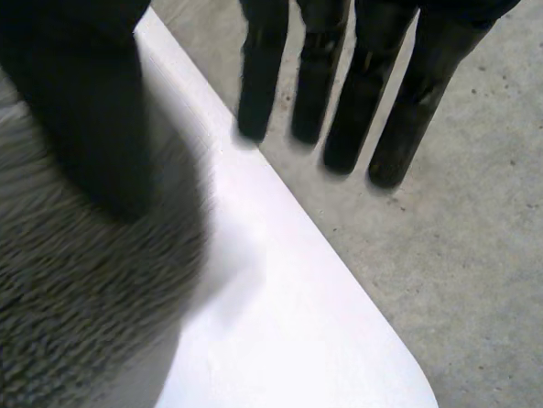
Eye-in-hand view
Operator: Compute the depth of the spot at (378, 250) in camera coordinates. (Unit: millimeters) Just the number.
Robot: 506
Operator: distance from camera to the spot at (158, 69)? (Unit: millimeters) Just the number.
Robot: 425
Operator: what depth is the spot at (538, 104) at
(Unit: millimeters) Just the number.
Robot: 432
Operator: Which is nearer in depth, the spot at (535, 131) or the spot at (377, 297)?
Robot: spot at (535, 131)
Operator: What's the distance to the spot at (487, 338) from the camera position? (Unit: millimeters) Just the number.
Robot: 487
